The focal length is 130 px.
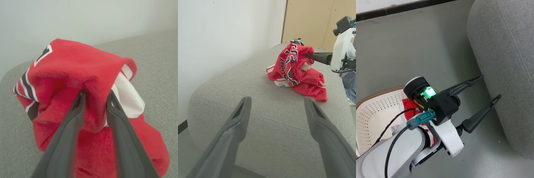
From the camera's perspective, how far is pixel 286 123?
37.2 cm

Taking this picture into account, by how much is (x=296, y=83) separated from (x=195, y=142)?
1.399 ft

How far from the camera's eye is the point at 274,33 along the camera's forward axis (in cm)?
170.6

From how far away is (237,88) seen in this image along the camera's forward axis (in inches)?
18.06

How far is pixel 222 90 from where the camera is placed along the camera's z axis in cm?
45.5

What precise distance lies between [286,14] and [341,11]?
29.27 inches

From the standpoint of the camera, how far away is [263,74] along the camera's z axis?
0.543 m

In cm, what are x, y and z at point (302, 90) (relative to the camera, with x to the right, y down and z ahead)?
(11.7, 0.6, 42.9)

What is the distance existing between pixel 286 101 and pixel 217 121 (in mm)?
221

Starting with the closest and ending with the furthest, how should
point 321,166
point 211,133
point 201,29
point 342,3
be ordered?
point 321,166
point 211,133
point 201,29
point 342,3

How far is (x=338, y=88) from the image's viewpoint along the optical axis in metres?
0.536

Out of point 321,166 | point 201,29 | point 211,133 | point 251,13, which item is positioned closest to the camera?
point 321,166

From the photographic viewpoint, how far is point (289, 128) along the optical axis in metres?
0.367

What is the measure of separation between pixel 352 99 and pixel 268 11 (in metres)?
1.183

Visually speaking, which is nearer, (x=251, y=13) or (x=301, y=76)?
(x=301, y=76)

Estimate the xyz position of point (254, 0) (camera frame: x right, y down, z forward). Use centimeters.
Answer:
(-10.2, -70.9, 108.2)

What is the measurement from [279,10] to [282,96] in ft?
5.147

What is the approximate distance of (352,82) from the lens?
106.9cm

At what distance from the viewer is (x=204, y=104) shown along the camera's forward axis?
440mm

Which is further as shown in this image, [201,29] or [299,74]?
[201,29]

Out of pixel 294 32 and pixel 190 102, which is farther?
pixel 294 32

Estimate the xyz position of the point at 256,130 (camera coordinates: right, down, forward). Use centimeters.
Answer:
(-3.1, 12.2, 38.8)

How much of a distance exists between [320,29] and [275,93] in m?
1.792
